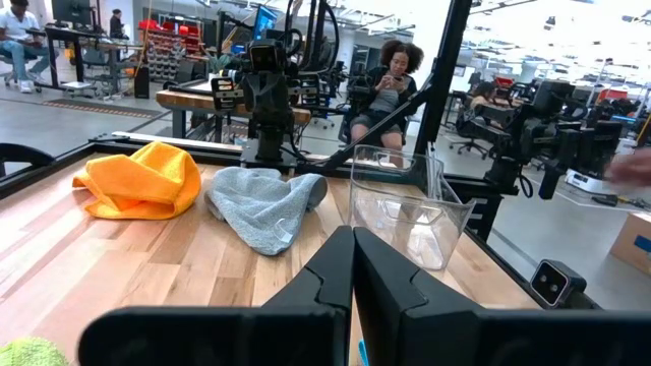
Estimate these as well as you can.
Prompt: which way does the grey towel at pixel (260, 203) move in the image to get to the lime green towel at pixel (27, 351), up or down?
Response: Down

Prompt: which direction should the gripper slide sideways so it gets farther from the lime green towel at pixel (27, 351)?
Response: Right

Prompt: Is my hand over to the right of the orange towel at pixel (143, 184)? Reply YES or NO.
Response: YES

Prompt: Relative to the lime green towel at pixel (27, 351), is the grey towel at pixel (260, 203) on the left or the right in the image?
Response: Right

Prompt: Answer down or up: on screen, which way is the orange towel at pixel (143, 184) from the lime green towel at pixel (27, 351)?
Response: Up

